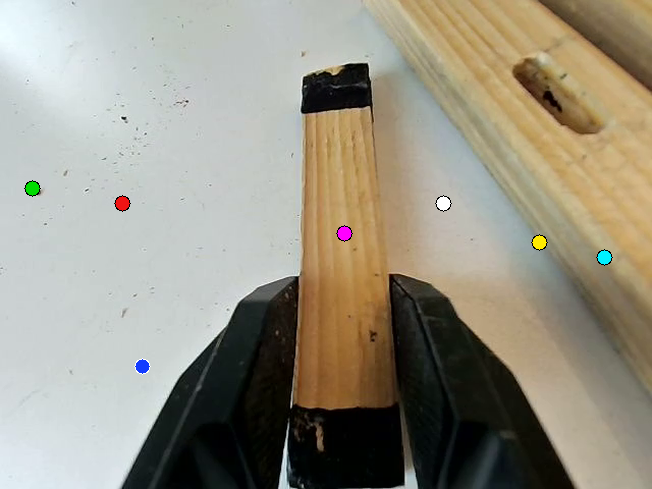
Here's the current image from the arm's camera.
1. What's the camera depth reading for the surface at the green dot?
Approximately 14.9 cm.
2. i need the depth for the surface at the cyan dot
Approximately 7.7 cm.
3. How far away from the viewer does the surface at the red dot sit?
Approximately 13.5 cm.
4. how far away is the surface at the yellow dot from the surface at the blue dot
Approximately 13.6 cm.
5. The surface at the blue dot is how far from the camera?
Approximately 10.5 cm.
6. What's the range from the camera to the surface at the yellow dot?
Approximately 9.8 cm.
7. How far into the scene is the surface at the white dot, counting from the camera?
Approximately 10.9 cm.
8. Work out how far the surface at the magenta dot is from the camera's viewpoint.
Approximately 9.8 cm.
